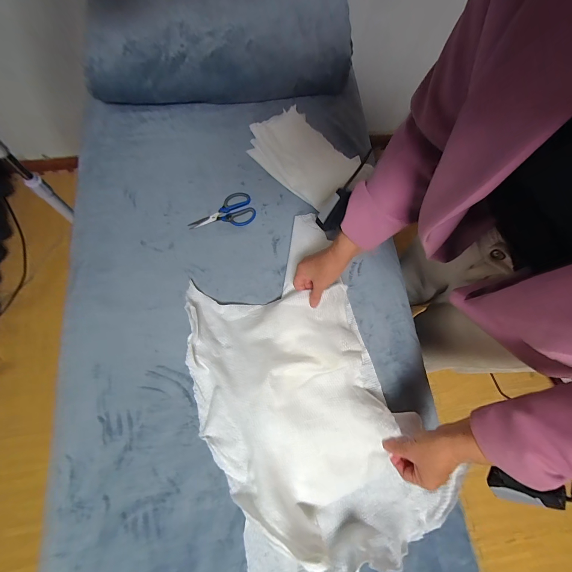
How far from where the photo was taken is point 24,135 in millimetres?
1061

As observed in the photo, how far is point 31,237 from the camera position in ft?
3.726

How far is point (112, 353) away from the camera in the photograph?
0.526 meters

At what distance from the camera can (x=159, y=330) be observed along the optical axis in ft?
1.797

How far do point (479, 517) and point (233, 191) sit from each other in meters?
1.368

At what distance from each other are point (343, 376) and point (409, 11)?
128.3 cm

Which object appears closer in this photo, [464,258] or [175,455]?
[464,258]

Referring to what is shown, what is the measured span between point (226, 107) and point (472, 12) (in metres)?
0.567

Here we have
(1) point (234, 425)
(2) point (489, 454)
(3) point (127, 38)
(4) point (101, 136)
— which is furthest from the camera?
(4) point (101, 136)

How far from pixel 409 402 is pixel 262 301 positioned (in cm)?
34.4

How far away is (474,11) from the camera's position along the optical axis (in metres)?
0.236

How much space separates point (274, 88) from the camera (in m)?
0.668

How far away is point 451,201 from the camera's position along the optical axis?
271 mm

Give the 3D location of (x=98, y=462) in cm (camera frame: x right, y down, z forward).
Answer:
(-31.7, 30.0, 47.7)

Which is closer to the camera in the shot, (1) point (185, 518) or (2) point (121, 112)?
(1) point (185, 518)

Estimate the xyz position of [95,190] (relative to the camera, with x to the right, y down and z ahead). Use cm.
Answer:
(-41.1, -20.6, 60.6)

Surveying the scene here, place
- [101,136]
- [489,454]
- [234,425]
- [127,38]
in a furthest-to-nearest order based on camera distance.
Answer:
[101,136], [127,38], [234,425], [489,454]

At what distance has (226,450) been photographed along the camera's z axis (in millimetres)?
480

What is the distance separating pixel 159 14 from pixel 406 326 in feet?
2.602

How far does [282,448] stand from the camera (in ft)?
1.560

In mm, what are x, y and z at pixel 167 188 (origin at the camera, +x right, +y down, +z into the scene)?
(-260, -213, 617)

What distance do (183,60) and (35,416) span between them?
49.03 inches
